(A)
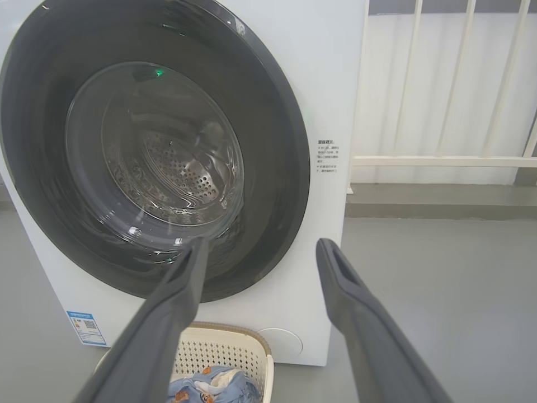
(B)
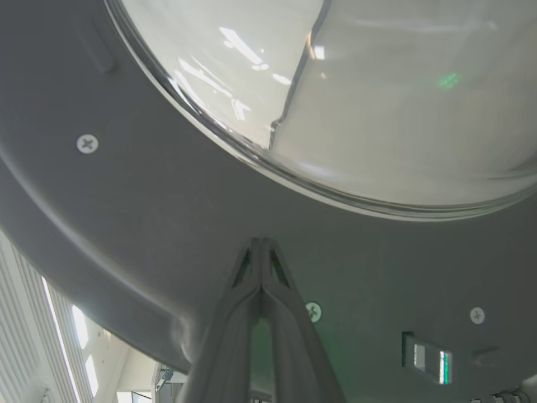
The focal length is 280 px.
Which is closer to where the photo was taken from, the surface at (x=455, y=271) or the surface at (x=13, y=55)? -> The surface at (x=13, y=55).
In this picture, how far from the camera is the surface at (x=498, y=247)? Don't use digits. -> Thirteen centimetres.
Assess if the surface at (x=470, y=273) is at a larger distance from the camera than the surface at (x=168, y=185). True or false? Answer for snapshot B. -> True.
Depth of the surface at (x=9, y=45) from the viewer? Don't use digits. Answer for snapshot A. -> Thirty-five centimetres.
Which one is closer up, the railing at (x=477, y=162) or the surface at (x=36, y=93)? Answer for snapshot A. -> The surface at (x=36, y=93).
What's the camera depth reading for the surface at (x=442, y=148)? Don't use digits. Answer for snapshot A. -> One hundred twenty-nine centimetres.
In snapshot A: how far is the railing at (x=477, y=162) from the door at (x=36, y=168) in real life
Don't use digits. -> One hundred fifty-six centimetres.
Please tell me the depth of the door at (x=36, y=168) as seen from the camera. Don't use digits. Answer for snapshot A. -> Forty-three centimetres.
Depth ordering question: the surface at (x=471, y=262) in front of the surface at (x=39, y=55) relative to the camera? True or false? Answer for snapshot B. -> False.
